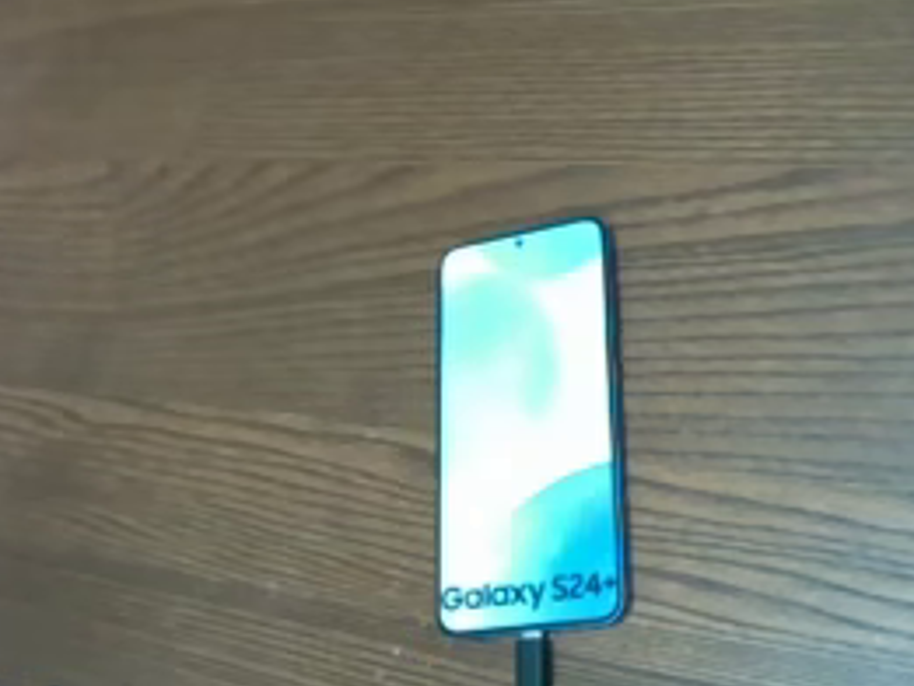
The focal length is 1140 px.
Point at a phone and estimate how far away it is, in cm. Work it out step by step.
Location: (534, 540)
Edges: (534, 229), (534, 628)
Apparent size = 628 - 229 = 399 px
Real size ≈ 15.6 cm
Distance from the camera = focal length · real size / apparent size = 1140 · 15.6 / 399 = 44.6 cm
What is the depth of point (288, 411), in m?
0.489
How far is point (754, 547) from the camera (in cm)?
39.6
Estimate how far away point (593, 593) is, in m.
0.404
